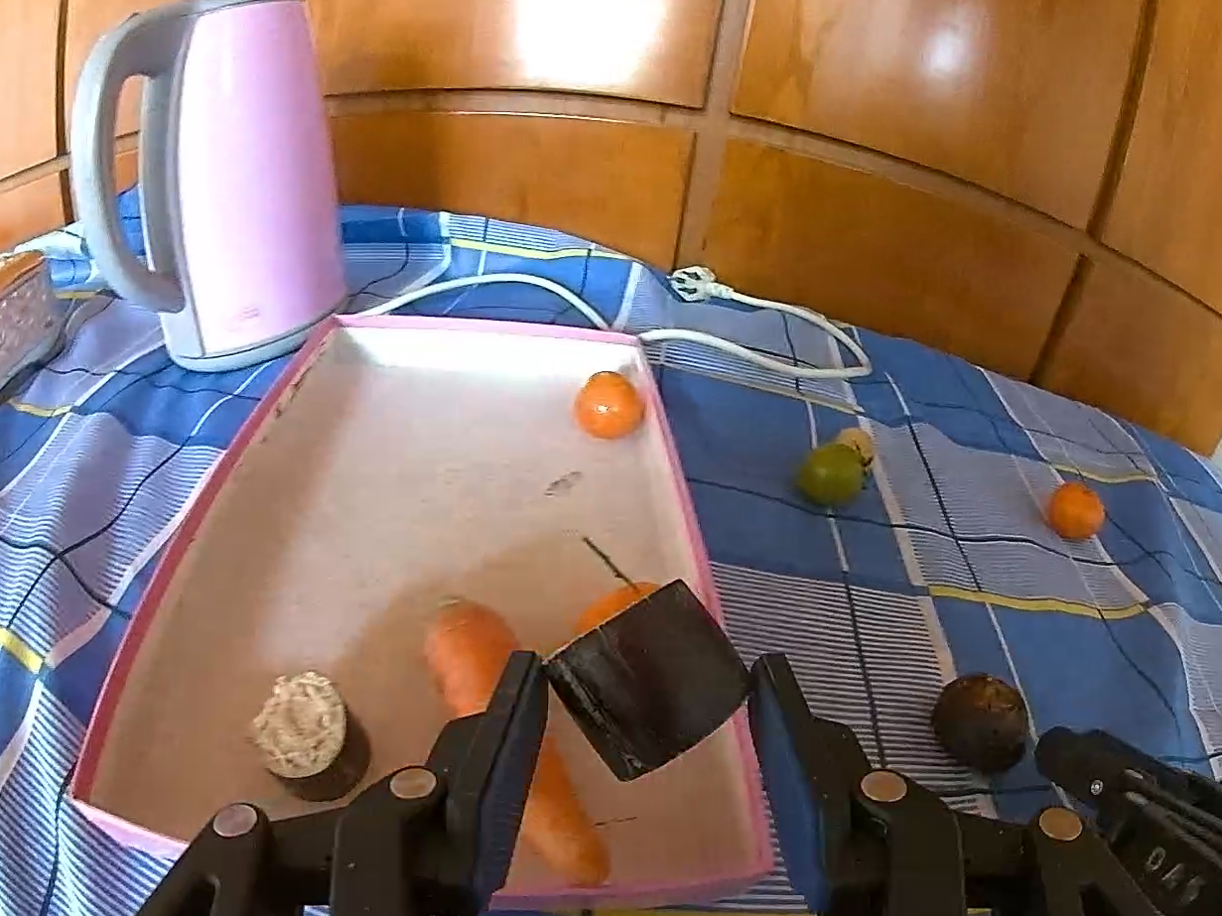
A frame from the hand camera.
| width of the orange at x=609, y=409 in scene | 0.033 m |
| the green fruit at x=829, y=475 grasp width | 0.033 m |
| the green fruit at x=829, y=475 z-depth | 0.294 m |
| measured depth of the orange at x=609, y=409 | 0.295 m |
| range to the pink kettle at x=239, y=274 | 0.289 m |
